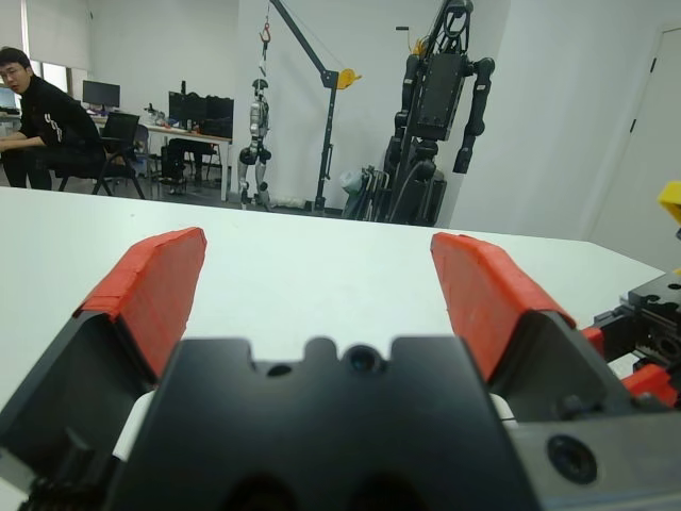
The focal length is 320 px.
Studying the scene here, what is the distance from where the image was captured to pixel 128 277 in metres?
0.085

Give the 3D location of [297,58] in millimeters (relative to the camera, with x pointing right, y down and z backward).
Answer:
(-198, -1822, -2776)

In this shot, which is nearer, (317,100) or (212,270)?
(212,270)

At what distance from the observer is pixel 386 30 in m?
2.810

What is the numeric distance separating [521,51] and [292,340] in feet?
8.829

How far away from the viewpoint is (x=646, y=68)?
2.102 metres

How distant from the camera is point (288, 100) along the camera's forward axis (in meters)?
2.906

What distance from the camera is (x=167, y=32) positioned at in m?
3.605

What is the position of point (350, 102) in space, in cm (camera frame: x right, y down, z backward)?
(28.1, -152.3, -295.2)

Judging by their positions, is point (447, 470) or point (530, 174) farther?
point (530, 174)

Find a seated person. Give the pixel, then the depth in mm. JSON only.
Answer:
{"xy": [43, 118], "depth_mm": 1921}

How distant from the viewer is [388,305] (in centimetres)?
35.6

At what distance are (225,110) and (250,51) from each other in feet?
2.190

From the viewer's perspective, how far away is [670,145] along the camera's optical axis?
203.2cm

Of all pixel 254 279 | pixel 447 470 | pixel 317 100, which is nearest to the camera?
pixel 447 470

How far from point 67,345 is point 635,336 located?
266 mm

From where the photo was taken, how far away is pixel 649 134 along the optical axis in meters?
2.141

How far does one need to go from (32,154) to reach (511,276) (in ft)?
8.924
